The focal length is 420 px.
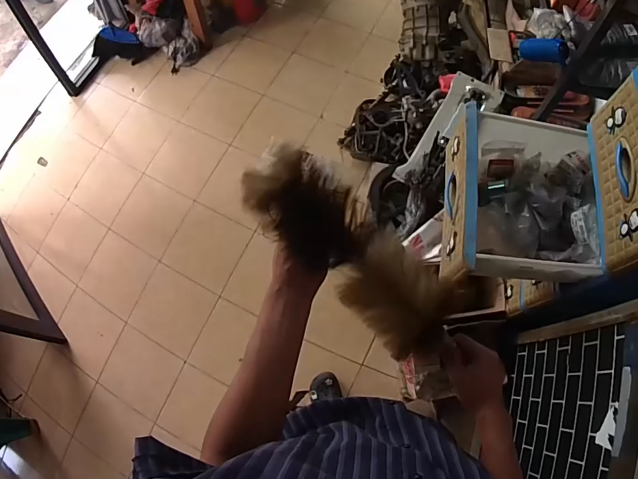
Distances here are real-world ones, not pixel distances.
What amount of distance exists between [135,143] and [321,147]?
97.9 centimetres

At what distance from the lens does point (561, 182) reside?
970 millimetres

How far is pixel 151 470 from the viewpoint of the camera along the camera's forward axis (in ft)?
0.992

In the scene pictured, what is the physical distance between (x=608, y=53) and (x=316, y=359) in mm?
1488

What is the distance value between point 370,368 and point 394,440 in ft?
3.847

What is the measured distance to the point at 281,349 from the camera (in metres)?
0.495

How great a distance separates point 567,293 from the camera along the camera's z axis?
969 millimetres

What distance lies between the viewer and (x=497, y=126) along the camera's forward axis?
3.158 ft

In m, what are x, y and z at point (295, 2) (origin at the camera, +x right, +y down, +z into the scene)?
(-0.177, -1.545, 2.449)

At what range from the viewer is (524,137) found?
37.90 inches

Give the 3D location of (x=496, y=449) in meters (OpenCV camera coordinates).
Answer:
(0.223, 0.289, 0.473)

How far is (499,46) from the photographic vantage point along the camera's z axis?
1.635 metres

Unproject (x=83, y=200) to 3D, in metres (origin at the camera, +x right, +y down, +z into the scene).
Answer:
(-1.188, -0.146, 1.879)

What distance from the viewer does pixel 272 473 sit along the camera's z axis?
30.9cm

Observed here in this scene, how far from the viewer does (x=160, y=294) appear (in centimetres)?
172.0
